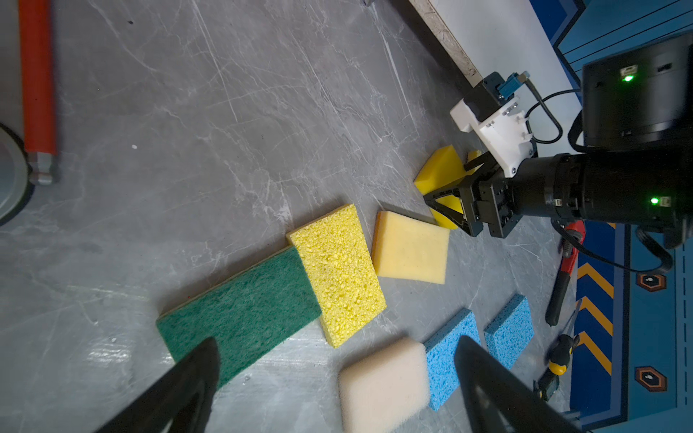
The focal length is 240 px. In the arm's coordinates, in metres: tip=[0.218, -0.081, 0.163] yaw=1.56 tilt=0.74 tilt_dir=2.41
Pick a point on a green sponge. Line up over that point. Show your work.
Green sponge: at (251, 311)
Where the gripper would land: (260, 285)
Error right in the image ≈ -0.008 m
Error up in the image ≈ -0.020 m
Image right, in the arm's axes = (cos(yaw), sin(yaw)) = (cos(1.56), sin(1.56)) = (0.011, 1.000)
Image up, in the arm's axes = (-sin(yaw), cos(yaw)) = (-1.000, 0.011)
Move = error right · image right + error up · image up = -0.008 · (0.011, 1.000) + (-0.020) · (-1.000, 0.011) = (0.020, -0.008) m
New position = tip + move = (0.218, -0.081) + (0.020, -0.008) = (0.238, -0.089) m
Distance to move = √(0.020² + (-0.008)²) = 0.022 m
Lined up already (within 0.02 m)? 0.022 ≥ 0.02, so no
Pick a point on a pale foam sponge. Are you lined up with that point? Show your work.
Pale foam sponge: at (383, 385)
Where the gripper would land: (260, 285)
Error right in the image ≈ 0.130 m
Error up in the image ≈ -0.115 m
Image right, in the arm's axes = (cos(yaw), sin(yaw)) = (cos(1.56), sin(1.56)) = (0.011, 1.000)
Image up, in the arm's axes = (-sin(yaw), cos(yaw)) = (-1.000, 0.011)
Move = error right · image right + error up · image up = 0.130 · (0.011, 1.000) + (-0.115) · (-1.000, 0.011) = (0.116, 0.129) m
New position = tip + move = (0.218, -0.081) + (0.116, 0.129) = (0.334, 0.048) m
Distance to move = √(0.116² + 0.129²) = 0.173 m
Lined up (within 0.02 m)? 0.173 ≥ 0.02, so no
